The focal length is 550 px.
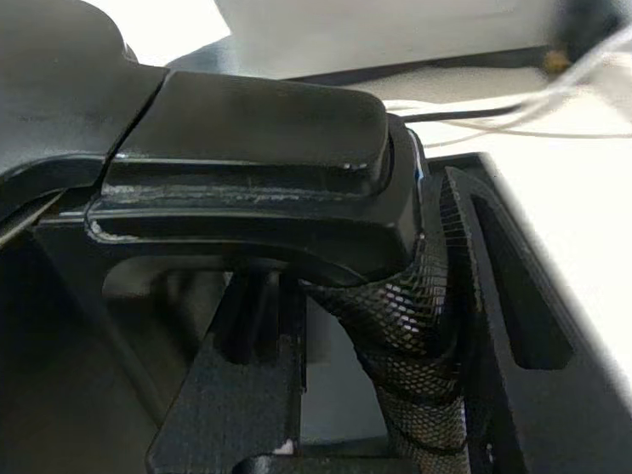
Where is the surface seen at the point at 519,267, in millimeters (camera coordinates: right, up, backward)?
(35, -5, -93)

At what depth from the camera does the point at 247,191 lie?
0.243 ft

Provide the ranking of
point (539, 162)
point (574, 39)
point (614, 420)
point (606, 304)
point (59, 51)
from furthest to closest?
point (574, 39) → point (539, 162) → point (606, 304) → point (59, 51) → point (614, 420)

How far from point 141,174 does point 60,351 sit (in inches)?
1.39

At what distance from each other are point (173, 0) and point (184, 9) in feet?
0.127

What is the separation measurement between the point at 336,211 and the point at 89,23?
0.066 metres

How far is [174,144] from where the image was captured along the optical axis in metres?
0.075

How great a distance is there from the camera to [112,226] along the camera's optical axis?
7.5cm

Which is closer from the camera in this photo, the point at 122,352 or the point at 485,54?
the point at 122,352

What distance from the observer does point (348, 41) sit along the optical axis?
19.08 inches

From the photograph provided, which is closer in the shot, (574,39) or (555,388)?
(555,388)

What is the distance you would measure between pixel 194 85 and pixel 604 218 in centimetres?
39.2

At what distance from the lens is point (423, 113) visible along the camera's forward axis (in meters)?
0.479

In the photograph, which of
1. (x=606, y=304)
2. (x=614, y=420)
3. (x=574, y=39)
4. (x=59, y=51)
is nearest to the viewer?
(x=614, y=420)

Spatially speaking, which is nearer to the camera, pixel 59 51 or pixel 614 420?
pixel 614 420

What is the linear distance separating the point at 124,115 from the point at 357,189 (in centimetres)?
3.6

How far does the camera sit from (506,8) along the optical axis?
19.35 inches

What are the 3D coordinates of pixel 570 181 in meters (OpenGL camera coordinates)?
(0.199, 0.043, -0.426)

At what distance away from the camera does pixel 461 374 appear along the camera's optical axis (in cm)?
9.7

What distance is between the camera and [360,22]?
1.552 ft

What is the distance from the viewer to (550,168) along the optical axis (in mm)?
436

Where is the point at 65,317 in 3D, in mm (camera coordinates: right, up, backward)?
(-38, -12, -87)

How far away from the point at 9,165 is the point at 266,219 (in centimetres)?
3.4
